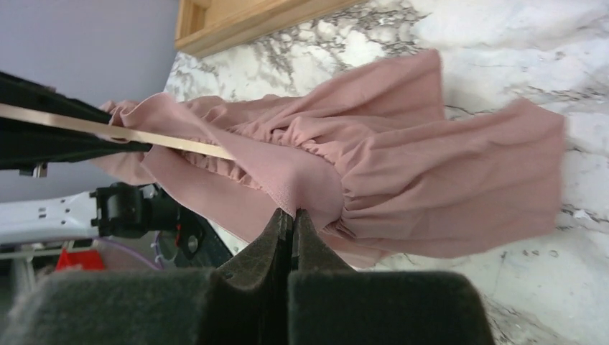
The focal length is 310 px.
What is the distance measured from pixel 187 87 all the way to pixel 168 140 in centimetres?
47.4

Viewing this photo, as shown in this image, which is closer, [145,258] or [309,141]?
[309,141]

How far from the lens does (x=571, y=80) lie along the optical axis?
25.6 cm

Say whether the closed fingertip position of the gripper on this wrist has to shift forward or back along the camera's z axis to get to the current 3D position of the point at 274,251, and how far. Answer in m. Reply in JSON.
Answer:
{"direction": "back", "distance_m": 0.059}

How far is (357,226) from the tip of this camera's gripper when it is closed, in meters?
0.054

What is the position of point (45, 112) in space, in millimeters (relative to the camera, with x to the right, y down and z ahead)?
(-188, -45, 222)

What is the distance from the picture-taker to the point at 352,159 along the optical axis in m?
0.189

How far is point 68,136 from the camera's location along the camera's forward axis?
0.235 meters

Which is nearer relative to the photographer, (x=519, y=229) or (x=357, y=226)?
(x=357, y=226)

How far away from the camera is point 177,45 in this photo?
578 millimetres

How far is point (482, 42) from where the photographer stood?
30.0 centimetres

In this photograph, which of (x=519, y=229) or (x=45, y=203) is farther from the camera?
(x=45, y=203)

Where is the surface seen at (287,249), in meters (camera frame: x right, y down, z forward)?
(-0.006, 0.024, 0.099)

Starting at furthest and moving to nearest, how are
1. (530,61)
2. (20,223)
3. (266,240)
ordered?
(20,223) > (530,61) > (266,240)

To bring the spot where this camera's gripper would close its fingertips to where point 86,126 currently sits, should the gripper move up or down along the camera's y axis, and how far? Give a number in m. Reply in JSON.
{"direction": "up", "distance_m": 0.054}

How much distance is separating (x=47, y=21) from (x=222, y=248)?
51.7cm

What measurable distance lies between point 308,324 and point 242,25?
51.8 centimetres

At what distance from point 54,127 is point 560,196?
399mm

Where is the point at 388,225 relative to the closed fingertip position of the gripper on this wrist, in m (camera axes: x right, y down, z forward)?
(0.056, 0.013, 0.044)

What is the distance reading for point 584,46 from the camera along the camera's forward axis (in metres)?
0.252

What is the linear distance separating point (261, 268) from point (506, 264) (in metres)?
0.277

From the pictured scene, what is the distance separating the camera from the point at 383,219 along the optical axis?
19.3 cm

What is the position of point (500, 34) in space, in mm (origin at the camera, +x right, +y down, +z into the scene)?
(184, -132, 291)

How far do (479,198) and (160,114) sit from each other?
24.6cm

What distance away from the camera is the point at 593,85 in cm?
24.7

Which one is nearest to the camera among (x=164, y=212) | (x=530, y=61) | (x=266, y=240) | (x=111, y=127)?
(x=266, y=240)

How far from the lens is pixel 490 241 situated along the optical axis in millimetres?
238
